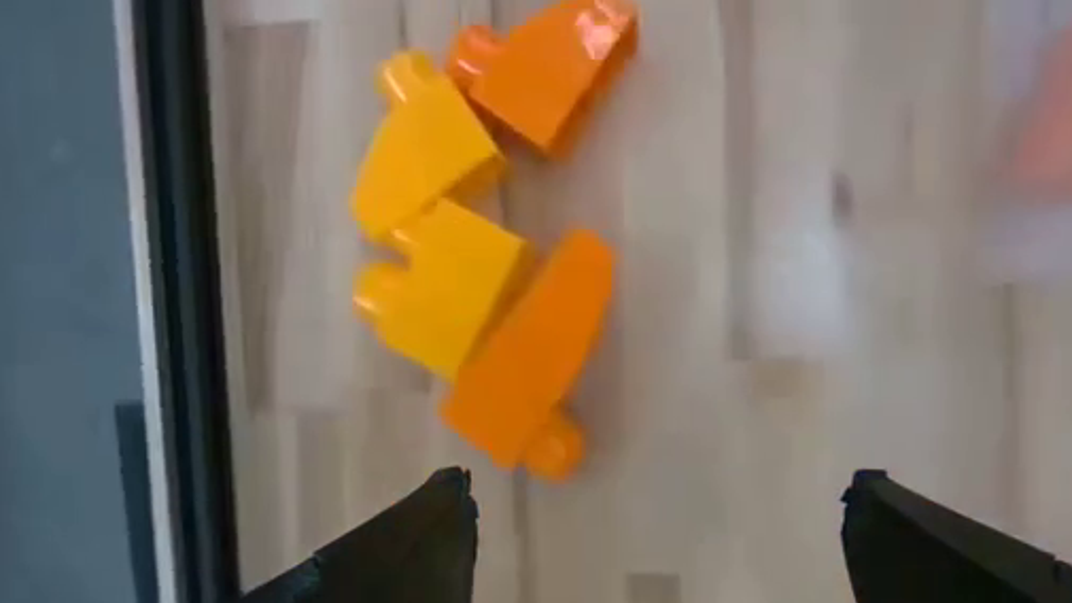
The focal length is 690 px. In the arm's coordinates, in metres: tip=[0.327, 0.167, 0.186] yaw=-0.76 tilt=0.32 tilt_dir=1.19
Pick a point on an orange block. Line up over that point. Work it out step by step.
Orange block: at (516, 376)
Where the gripper would land: (678, 401)
Offset right in the picture ~ -0.063 m
Offset up in the picture ~ 0.012 m
Picture right, in the arm's axes = (cos(yaw), sin(yaw)) = (cos(-0.76), sin(-0.76)) = (0.725, -0.689)
Picture up, in the arm's axes = (-sin(yaw), cos(yaw)) = (0.689, 0.725)
Move = offset right * picture right + offset up * picture up = -0.063 * (0.725, -0.689) + 0.012 * (0.689, 0.725) = (-0.037, 0.052) m
Goal = tip + move = (0.327, 0.167) + (-0.037, 0.052) = (0.290, 0.219) m
Distance to move = sqrt((-0.037)**2 + 0.052**2) = 0.064 m
Lined up before the move (within 0.02 m)? 0.064 >= 0.02, so no
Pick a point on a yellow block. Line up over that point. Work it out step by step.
Yellow block: at (431, 300)
Where the gripper would land: (678, 401)
Offset right in the picture ~ -0.097 m
Offset up in the picture ~ 0.041 m
Picture right, in the arm's axes = (cos(yaw), sin(yaw)) = (cos(-0.76), sin(-0.76)) = (0.725, -0.689)
Picture up, in the arm's axes = (-sin(yaw), cos(yaw)) = (0.689, 0.725)
Move = offset right * picture right + offset up * picture up = -0.097 * (0.725, -0.689) + 0.041 * (0.689, 0.725) = (-0.042, 0.097) m
Goal = tip + move = (0.327, 0.167) + (-0.042, 0.097) = (0.285, 0.264) m
Distance to move = sqrt((-0.042)**2 + 0.097**2) = 0.106 m
Lined up before the move (within 0.02 m)? 0.106 >= 0.02, so no
